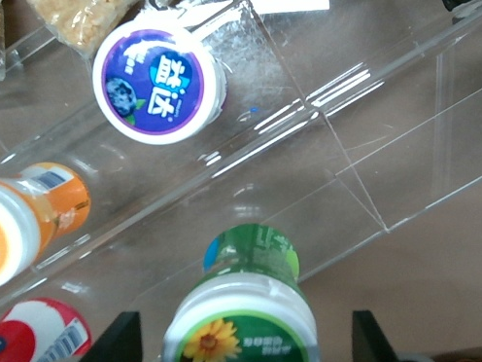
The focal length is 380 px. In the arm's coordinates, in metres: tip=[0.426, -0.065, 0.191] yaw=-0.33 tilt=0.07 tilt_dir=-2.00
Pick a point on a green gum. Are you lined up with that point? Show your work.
Green gum: at (241, 347)
Going straight down, the gripper lands at: (249, 316)
Error right in the picture ≈ 0.000 m
Error up in the picture ≈ 0.006 m, after correcting for the viewing angle (in raw pixels, the point is below the landing spot)
Picture right, in the arm's axes = (cos(yaw), sin(yaw)) = (cos(-0.33), sin(-0.33)) = (0.946, -0.324)
Picture up, in the arm's axes = (-sin(yaw), cos(yaw)) = (0.324, 0.946)
Move = error right * picture right + error up * picture up = 0.000 * (0.946, -0.324) + 0.006 * (0.324, 0.946) = (0.002, 0.006) m
Goal = tip + move = (0.426, -0.065) + (0.002, 0.006) = (0.428, -0.059) m
Distance to move = sqrt(0.002^2 + 0.006^2) = 0.006 m
Lined up (within 0.02 m)? 0.006 < 0.02, so yes
